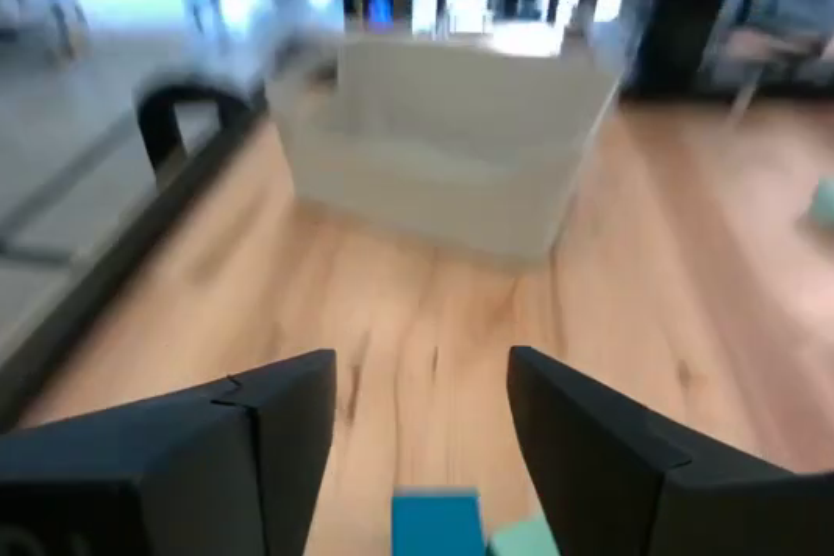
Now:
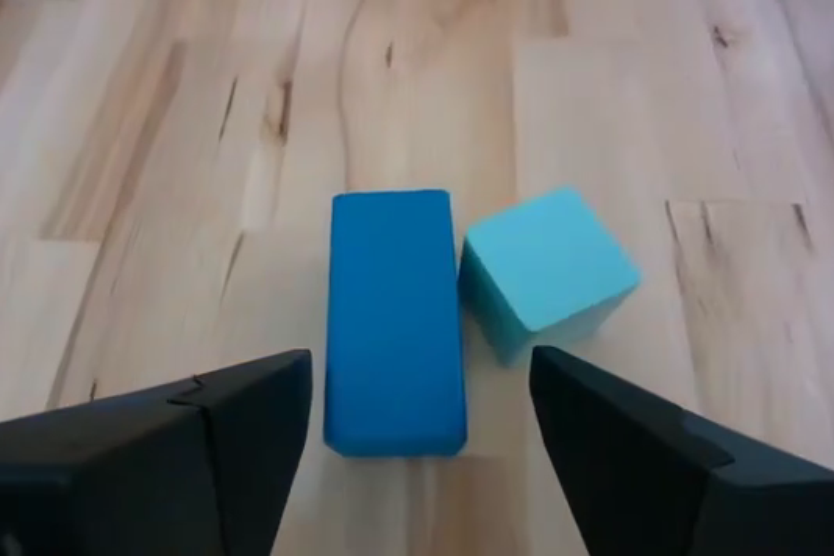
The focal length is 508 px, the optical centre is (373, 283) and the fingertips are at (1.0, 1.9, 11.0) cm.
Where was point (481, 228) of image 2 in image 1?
[504, 536]
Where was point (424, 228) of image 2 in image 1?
[457, 526]
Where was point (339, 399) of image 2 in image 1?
out of view
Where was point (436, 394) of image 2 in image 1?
out of view
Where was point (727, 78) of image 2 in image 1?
[691, 411]
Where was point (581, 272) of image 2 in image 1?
out of view
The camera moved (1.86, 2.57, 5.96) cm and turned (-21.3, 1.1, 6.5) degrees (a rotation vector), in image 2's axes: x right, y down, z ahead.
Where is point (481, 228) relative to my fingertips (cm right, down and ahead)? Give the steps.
Same point in image 1: (504, 536)
Lens distortion: small
With the camera's turn undone = (504, 536) rotated by (21.3, -1.1, -6.5) degrees = (496, 315)
Disparity in y = 315 - 228 = 87 px
Pixels from centre = 315 - 283 = 32 px
Depth = (focal length × move down - pixels from centre × move ahead) / disparity = (508 × 2.57 - 32 × 5.96) / 87 = (1305.56 - 190.72) / 87 = 1114.84 / 87 = 12.8 cm
Right of the camera = (x - centre x) × depth / focal length = (481 - 373) × 12.8 / 508 = 2.7 cm
Down from the camera = (y - centre y) × depth / focal length = (228 - 283) × 12.8 / 508 = -1.4 cm
From the fingertips = (right, down, depth) - fingertips = (2.7, -1.4, 12.8) - (1.0, 1.9, 11.0) = (1.7, -3.3, 1.8) cm
If I closed now, would that point be between the fingertips? no
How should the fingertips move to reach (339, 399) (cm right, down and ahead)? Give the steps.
Same point in image 1: out of view, so can't triangulate
Depth by eye ≈ 10.1 cm
Right of the camera = (x - centre x) × depth / focal length = (339 - 373) × 10.1 / 508 = -0.7 cm
Down from the camera = (y - centre y) × depth / focal length = (399 - 283) × 10.1 / 508 = 2.3 cm
From the fingertips = (right, down, depth) - fingertips = (-0.7, 2.3, 10.1) - (1.0, 1.9, 11.0) = (-1.7, 0.4, -0.9) cm
If I closed now, would that point be between the fingertips? yes
